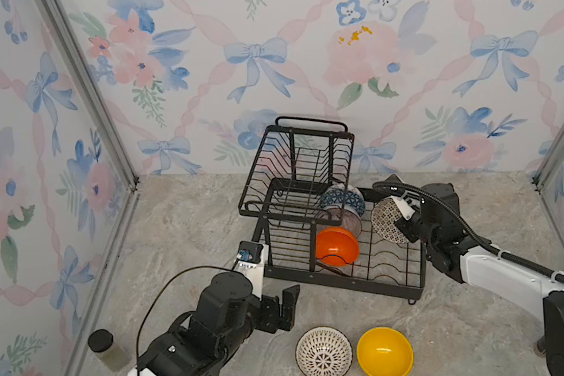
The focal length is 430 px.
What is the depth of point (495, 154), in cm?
121.6
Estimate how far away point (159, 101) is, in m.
1.074
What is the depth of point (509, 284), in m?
0.604
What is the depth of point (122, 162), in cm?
118.4
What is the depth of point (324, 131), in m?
0.990
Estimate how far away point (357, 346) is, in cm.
85.9
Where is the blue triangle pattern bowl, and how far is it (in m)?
(345, 195), 1.112 m
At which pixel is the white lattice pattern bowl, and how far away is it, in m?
(323, 351), 0.896 m
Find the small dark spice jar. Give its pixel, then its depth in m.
(100, 340), 0.823 m
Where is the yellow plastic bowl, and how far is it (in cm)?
(385, 354), 86.9 cm
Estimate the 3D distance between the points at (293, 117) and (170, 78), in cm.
31.7
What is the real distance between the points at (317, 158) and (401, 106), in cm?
27.3
